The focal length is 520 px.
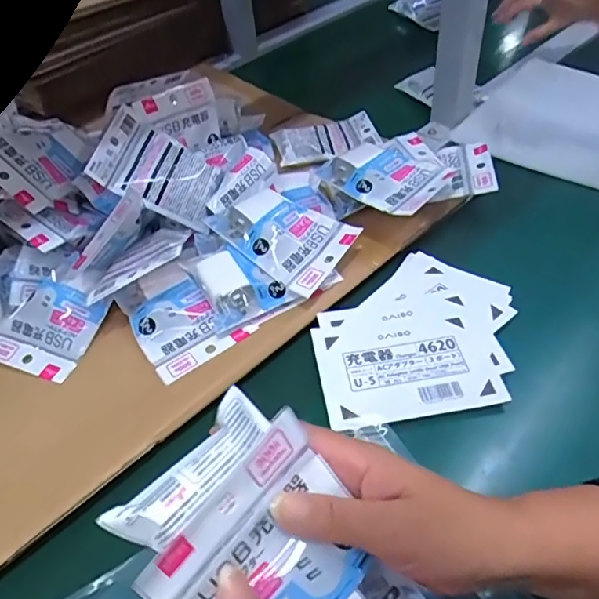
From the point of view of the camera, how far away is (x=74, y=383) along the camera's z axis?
1.609 feet

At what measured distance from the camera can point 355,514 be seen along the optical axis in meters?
0.245

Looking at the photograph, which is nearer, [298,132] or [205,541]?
[205,541]

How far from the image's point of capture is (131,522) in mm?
227

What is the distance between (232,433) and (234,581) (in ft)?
0.213

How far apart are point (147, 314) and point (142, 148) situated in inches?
7.43

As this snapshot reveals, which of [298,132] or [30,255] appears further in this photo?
[298,132]

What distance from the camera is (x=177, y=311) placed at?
49.0 centimetres

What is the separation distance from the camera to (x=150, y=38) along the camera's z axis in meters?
1.195

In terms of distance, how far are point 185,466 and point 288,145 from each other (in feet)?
1.682

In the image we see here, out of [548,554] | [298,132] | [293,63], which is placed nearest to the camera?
[548,554]

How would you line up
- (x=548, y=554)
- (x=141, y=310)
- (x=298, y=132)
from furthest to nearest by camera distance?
(x=298, y=132) → (x=141, y=310) → (x=548, y=554)

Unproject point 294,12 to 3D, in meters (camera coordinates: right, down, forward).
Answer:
(-0.012, -0.649, 1.173)

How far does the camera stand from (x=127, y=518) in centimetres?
22.7

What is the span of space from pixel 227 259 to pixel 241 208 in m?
0.076

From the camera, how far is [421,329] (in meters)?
0.477

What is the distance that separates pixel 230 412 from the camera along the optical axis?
263 millimetres

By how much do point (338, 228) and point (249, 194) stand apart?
0.333 ft

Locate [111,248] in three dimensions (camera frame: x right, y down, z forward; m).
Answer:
(-0.189, -0.051, 0.523)

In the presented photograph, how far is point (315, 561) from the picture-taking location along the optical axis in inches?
9.85

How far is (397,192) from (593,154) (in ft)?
1.007

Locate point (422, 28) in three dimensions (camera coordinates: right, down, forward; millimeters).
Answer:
(241, -532, 1020)

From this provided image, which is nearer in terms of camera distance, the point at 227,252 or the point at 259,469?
the point at 259,469
